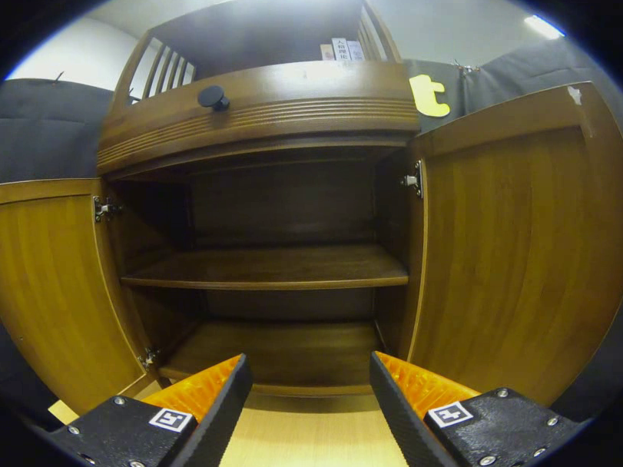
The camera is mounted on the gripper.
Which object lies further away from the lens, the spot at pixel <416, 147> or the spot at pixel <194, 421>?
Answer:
The spot at pixel <416, 147>
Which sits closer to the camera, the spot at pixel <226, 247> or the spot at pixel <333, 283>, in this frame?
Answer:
The spot at pixel <333, 283>
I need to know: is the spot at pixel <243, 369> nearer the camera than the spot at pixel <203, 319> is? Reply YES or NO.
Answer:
YES
